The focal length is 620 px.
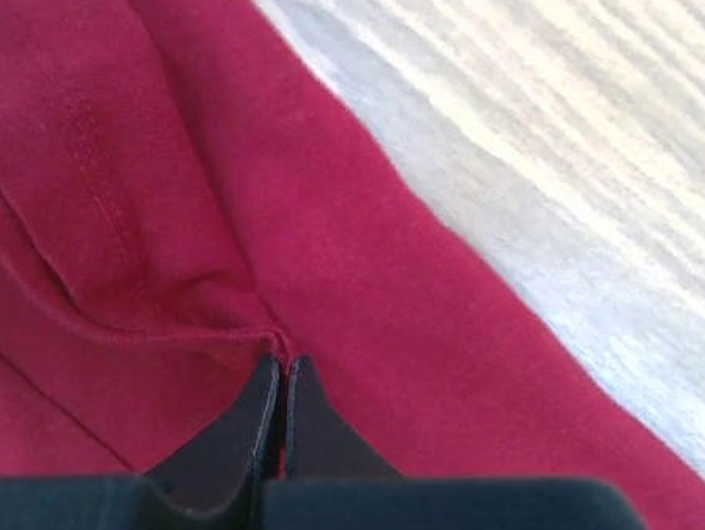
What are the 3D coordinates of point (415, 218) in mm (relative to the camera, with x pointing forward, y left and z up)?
(169, -17, 12)

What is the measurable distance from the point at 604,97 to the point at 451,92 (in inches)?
1.70

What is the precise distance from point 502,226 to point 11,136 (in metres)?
0.132

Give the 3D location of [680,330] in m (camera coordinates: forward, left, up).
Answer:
(0.182, -0.094, -0.019)

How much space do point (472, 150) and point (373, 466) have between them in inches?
4.65

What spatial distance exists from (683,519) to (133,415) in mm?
156

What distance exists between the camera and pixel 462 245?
0.560 ft

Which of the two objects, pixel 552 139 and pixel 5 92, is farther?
pixel 552 139

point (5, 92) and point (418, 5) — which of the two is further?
point (418, 5)

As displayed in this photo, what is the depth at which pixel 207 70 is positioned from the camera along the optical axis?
16.8 cm

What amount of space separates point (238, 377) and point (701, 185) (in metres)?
0.141

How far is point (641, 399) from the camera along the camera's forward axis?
182 millimetres

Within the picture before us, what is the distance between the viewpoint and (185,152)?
0.544 ft

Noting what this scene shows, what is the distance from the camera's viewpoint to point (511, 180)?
0.180m

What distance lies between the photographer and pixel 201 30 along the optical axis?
168mm

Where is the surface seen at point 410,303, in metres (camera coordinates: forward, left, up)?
(0.167, -0.015, -0.010)

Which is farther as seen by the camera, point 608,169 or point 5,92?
point 608,169

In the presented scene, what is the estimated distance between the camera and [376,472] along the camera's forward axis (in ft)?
0.263

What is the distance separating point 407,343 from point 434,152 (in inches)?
2.15

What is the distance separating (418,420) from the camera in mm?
173

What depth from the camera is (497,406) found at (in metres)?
0.171
